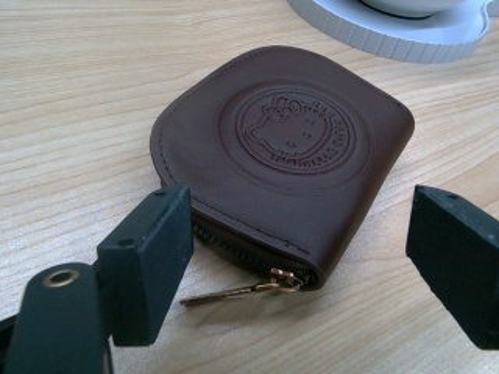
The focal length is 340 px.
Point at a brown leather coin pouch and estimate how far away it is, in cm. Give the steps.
Position in the image: (281, 137)
Opposite edges: (180, 98), (367, 209)
Size in the image = sqrt((367 - 180)^2 + (209 - 98)^2) = 217 px
True size: about 8.5 cm
Depth = focal length * true size / size in the image = 340 * 8.5 / 217 = 13.3 cm
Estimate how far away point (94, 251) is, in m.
0.121
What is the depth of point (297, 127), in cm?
13.8
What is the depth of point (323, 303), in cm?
12.4
